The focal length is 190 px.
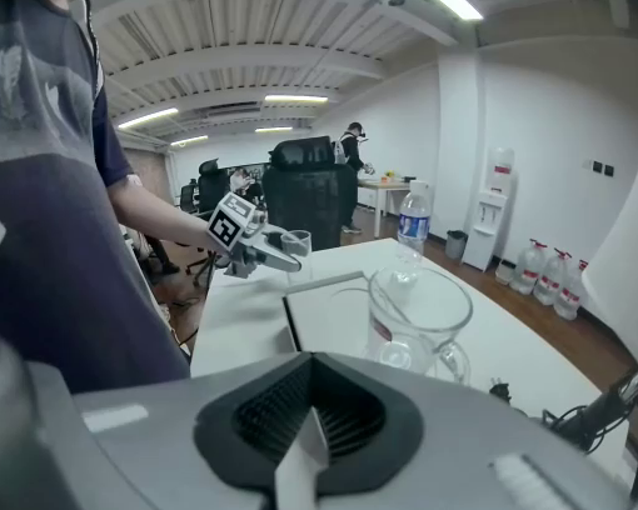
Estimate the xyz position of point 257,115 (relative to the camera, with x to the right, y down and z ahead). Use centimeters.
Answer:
(-159.4, -365.2, 418.8)

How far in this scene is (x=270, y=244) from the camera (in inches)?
15.48

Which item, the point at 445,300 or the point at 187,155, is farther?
the point at 187,155

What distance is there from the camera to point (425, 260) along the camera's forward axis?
51.4 centimetres

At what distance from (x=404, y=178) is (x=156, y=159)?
255.56 inches

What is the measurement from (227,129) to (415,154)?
16.514ft

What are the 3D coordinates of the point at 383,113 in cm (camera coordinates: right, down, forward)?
(117.0, -258.9, 290.7)

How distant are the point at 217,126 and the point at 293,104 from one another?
2.281 meters

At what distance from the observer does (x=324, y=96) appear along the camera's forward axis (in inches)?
144.00

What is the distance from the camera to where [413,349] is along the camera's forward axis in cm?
11.6

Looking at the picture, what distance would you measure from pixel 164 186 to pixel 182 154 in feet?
3.634

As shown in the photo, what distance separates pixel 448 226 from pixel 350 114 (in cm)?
327.0

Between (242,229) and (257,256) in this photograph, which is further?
(257,256)

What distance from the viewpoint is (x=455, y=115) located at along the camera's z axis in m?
1.726

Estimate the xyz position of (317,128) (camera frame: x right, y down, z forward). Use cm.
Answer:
(-4.7, -380.7, 509.1)

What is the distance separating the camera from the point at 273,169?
0.982 m

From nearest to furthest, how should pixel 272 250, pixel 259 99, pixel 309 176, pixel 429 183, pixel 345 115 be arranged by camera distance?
pixel 272 250
pixel 309 176
pixel 429 183
pixel 259 99
pixel 345 115

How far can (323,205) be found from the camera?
0.984 m

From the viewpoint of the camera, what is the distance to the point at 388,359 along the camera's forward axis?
0.136m

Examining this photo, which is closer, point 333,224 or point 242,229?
point 242,229

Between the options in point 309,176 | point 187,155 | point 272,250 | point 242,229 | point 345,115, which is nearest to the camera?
point 242,229

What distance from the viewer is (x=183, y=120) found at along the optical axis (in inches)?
142.70

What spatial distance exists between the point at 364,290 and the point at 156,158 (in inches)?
272.04
